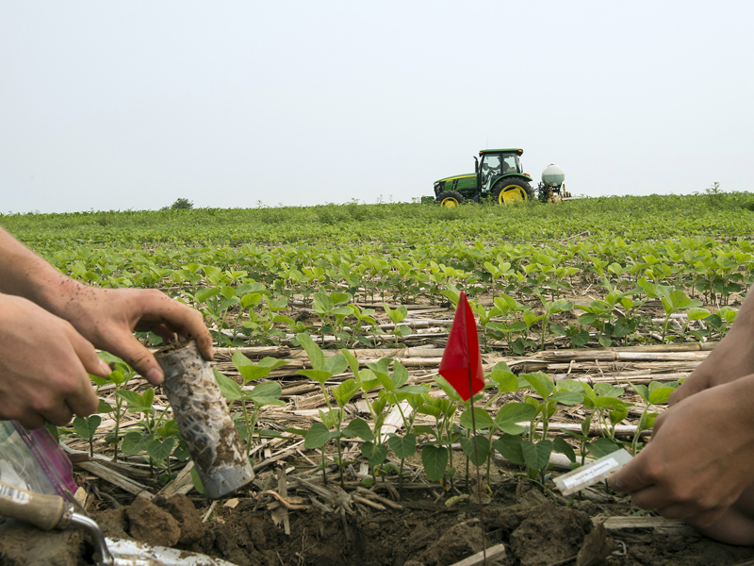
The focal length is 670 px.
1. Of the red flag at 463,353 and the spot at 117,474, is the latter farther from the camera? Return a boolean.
True
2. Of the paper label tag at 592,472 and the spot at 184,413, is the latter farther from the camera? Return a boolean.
True
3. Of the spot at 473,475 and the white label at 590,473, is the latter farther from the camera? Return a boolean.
False
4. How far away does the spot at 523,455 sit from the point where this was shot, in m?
Estimated at 0.794 m.
